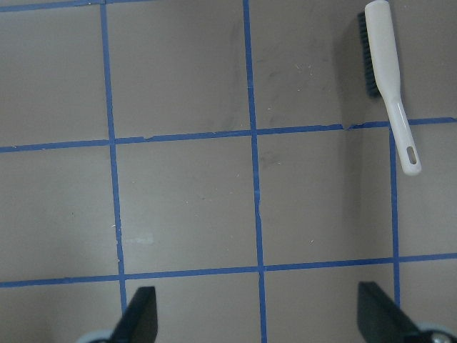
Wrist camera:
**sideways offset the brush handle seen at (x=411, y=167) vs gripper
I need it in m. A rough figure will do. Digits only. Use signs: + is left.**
-0.25

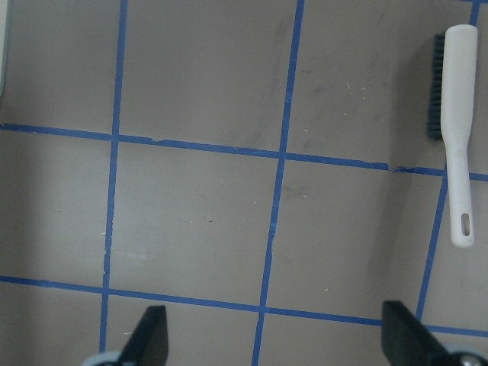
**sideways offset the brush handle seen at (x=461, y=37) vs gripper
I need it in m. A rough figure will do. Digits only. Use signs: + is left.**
-0.25

